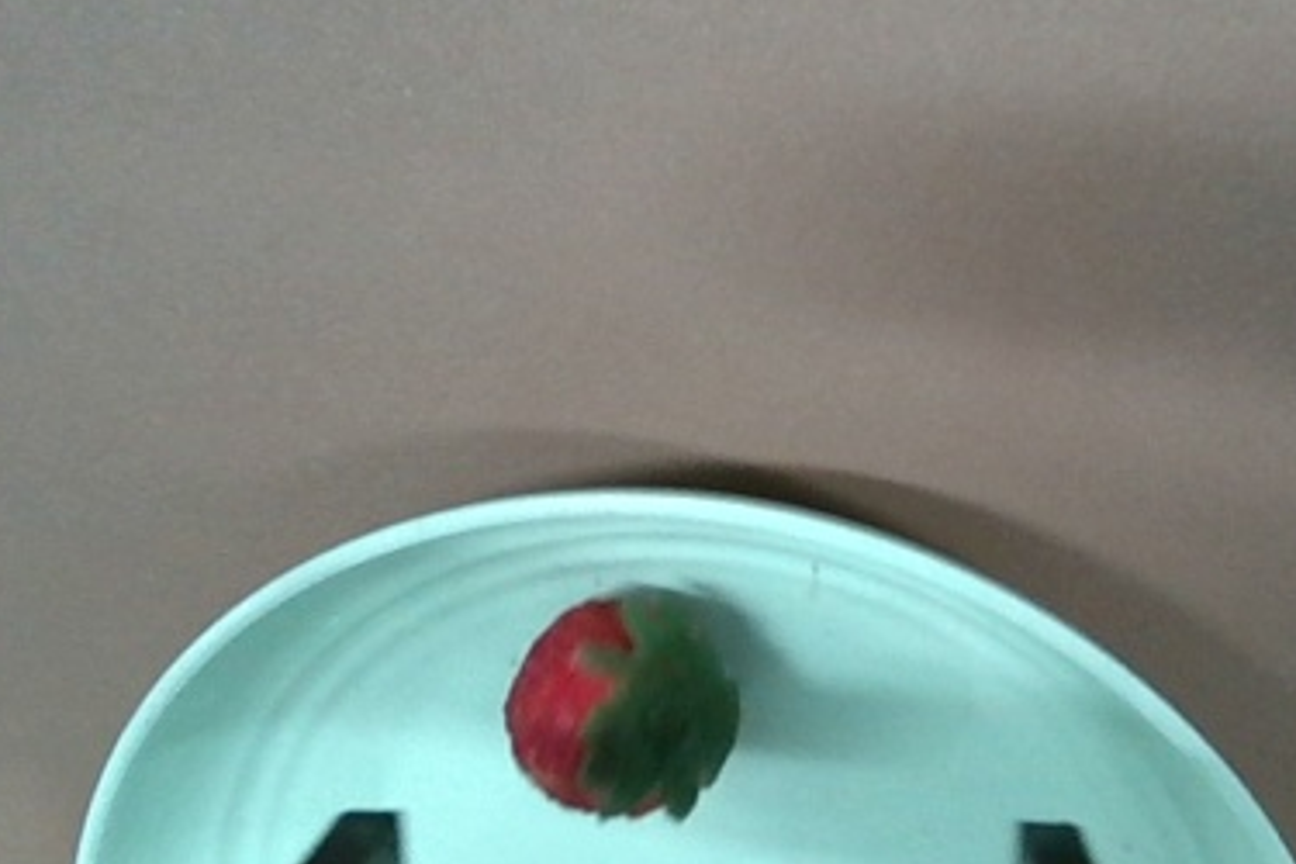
The breadth of the red strawberry at (623,710) is about 1.3 inches.
From the viewpoint of this photo, the red strawberry at (623,710) is 7.0 inches away.
